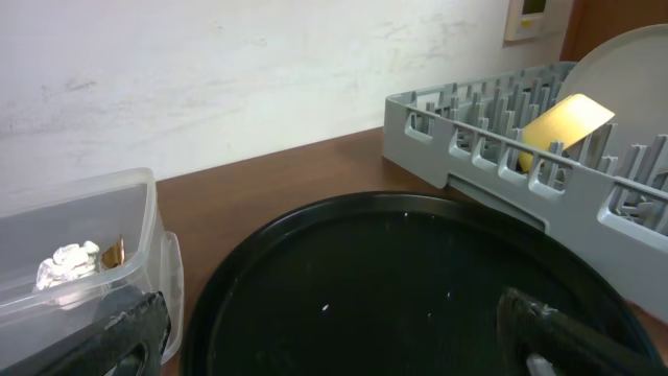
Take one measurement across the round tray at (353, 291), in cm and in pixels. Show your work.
Real size ≈ 36.2 cm
Edges: (208, 283), (606, 283)
Apparent size = 606 - 208 = 398 px
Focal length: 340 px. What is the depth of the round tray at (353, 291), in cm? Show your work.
Distance from the camera = focal length · real size / apparent size = 340 · 36.2 / 398 = 30.9 cm
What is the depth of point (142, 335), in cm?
8.2
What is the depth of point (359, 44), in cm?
64.5
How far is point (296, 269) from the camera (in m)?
0.356
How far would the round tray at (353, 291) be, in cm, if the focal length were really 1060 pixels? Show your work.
Distance from the camera = focal length · real size / apparent size = 1060 · 36.2 / 398 = 96.4 cm
